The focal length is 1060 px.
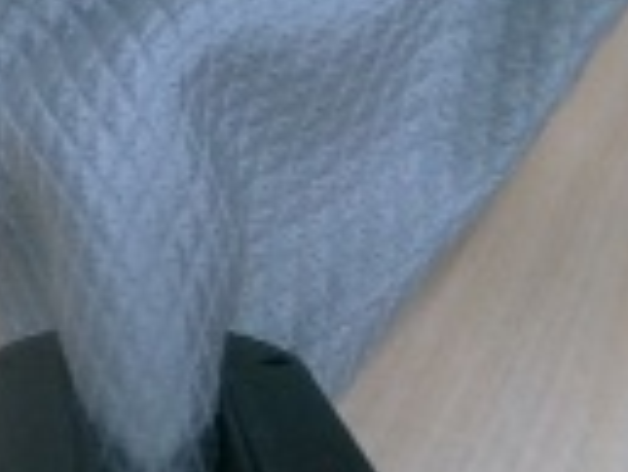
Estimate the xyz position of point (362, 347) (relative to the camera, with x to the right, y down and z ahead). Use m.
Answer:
(0.005, 0.013, 0.129)

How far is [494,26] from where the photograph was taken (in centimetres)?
10.2

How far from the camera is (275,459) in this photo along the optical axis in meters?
0.074

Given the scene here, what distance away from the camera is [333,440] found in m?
0.078

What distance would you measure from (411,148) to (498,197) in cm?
4.8

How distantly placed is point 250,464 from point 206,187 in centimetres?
2.2

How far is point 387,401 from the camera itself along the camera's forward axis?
133mm

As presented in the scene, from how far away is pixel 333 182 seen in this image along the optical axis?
0.099 meters

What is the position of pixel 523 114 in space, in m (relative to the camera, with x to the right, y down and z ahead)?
(0.018, -0.011, 0.105)

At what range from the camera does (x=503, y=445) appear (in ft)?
0.452

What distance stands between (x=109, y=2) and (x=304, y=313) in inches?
1.41

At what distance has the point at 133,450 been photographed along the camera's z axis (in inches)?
3.03

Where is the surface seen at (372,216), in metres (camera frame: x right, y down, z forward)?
(0.005, -0.002, 0.103)

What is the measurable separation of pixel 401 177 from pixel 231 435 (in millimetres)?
35

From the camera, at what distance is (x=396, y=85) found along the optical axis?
0.322 feet

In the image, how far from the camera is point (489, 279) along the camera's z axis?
0.472 ft
